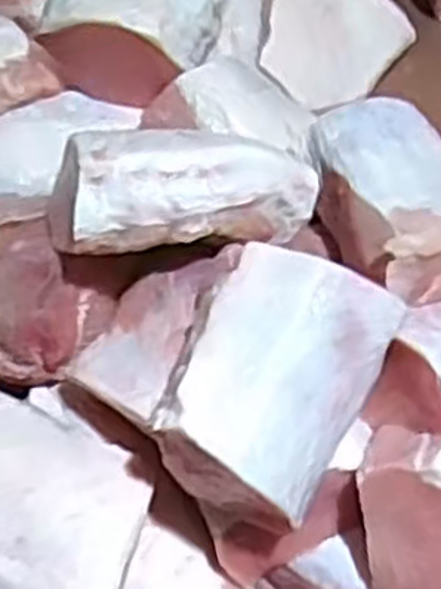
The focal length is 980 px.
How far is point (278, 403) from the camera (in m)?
0.52
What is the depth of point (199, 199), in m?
0.59
